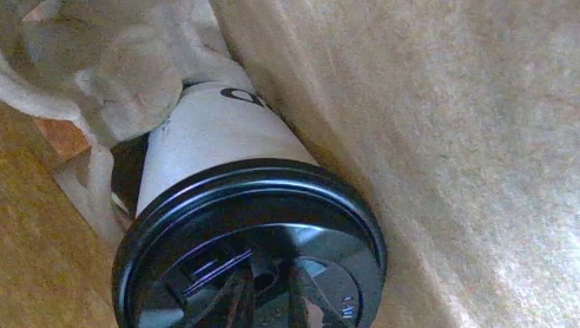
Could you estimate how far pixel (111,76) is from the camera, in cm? 19.4 cm
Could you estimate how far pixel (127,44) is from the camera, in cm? 20.0 cm
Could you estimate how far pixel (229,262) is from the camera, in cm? 15.2 cm
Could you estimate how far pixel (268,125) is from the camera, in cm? 19.4 cm
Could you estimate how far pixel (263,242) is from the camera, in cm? 15.2 cm
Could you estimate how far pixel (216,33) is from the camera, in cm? 22.1 cm
